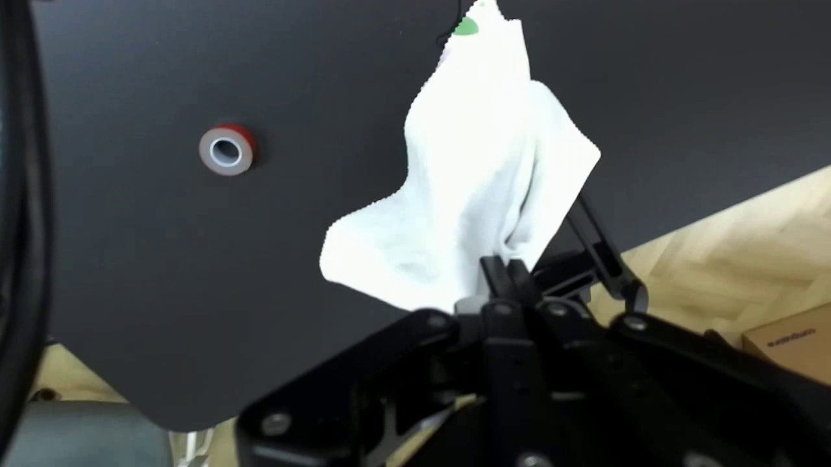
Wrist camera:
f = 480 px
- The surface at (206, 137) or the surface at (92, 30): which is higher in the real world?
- the surface at (206, 137)
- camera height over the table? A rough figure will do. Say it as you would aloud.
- five hundred fifteen millimetres
